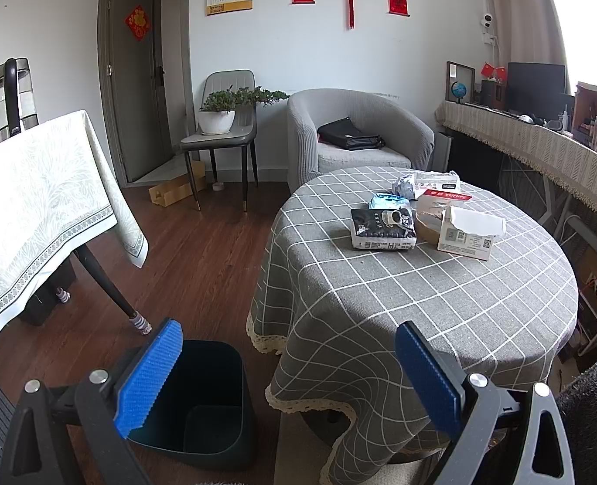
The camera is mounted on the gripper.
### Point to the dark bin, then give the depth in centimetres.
(201, 398), 57.0 cm

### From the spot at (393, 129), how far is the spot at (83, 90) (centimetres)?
224.2 cm

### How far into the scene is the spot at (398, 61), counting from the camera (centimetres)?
138.6 cm

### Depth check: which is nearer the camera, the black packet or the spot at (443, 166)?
the black packet

